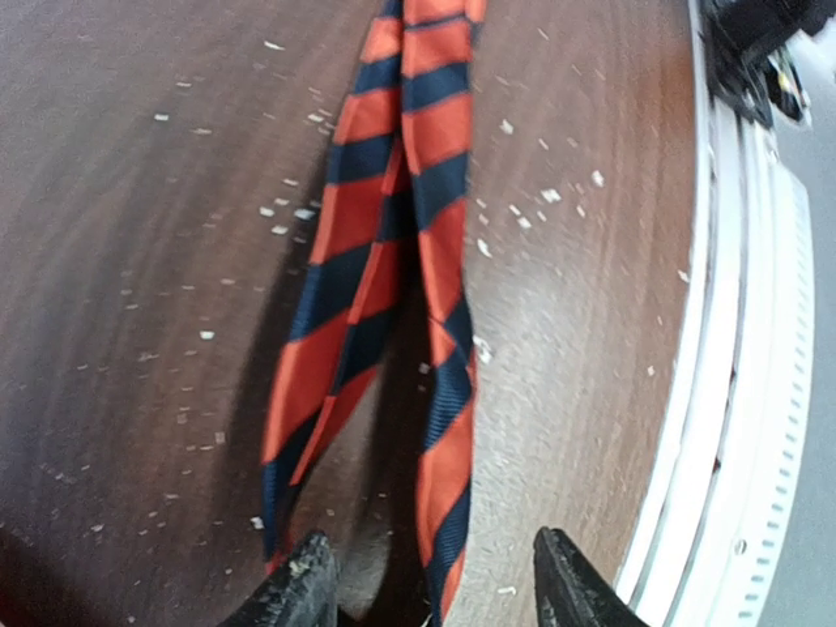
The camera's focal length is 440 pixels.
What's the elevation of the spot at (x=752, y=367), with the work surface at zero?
0.0 cm
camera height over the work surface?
16.3 cm
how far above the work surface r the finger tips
6.3 cm
